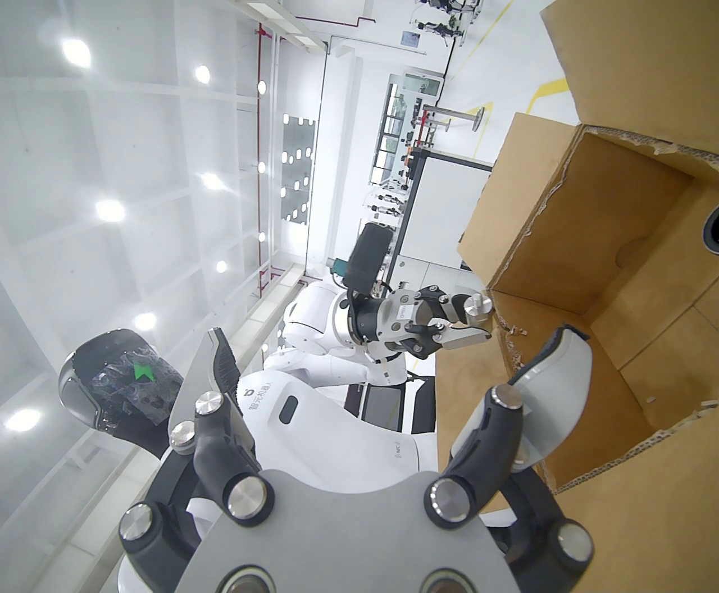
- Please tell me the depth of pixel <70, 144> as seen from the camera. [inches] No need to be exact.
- 102 inches from the camera.
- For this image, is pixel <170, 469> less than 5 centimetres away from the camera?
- No.
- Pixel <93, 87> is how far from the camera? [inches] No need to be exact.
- Somewhere near 101 inches.
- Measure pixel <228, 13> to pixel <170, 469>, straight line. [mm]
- Around 5666 millimetres, point to point.
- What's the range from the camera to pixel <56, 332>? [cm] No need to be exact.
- I'd estimate 290 centimetres.
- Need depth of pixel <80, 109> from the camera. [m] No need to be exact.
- 2.55 metres from the camera.
